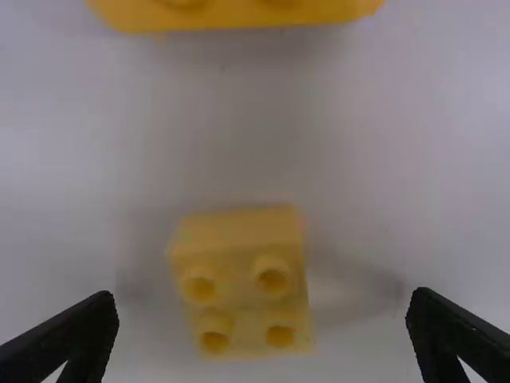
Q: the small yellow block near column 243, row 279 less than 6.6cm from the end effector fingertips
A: Yes
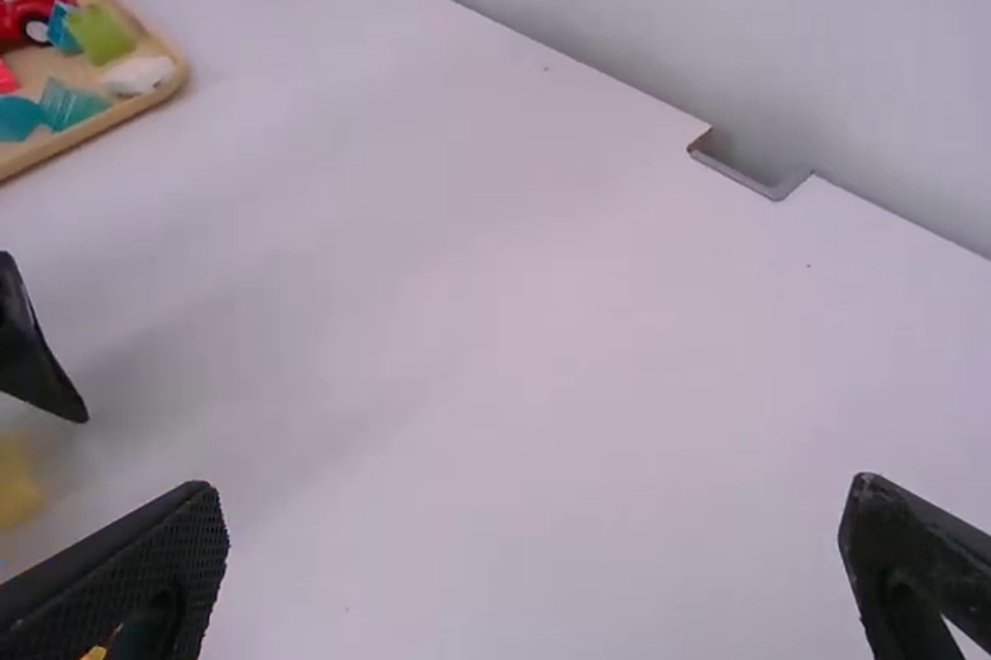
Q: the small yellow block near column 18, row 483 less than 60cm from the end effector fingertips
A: Yes
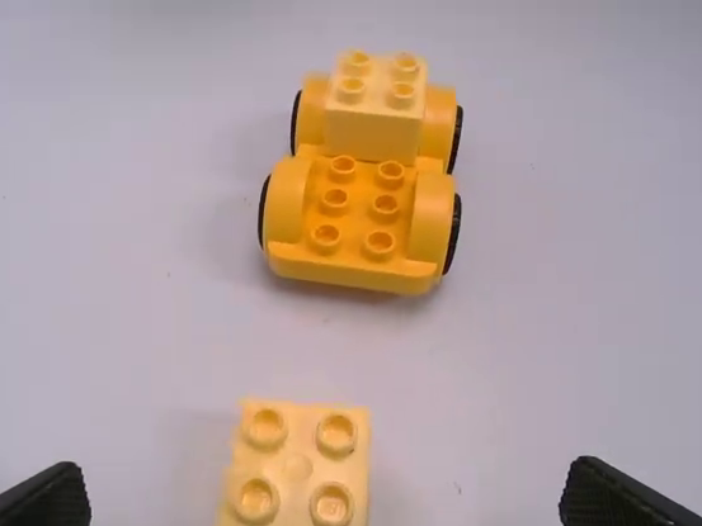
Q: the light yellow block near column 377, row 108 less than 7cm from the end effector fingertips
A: No
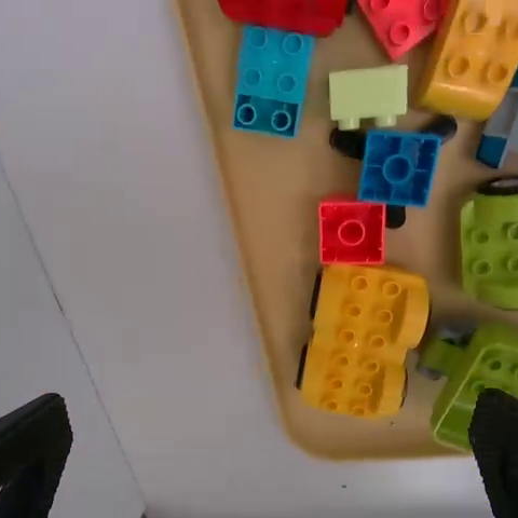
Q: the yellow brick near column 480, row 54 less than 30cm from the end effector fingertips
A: Yes
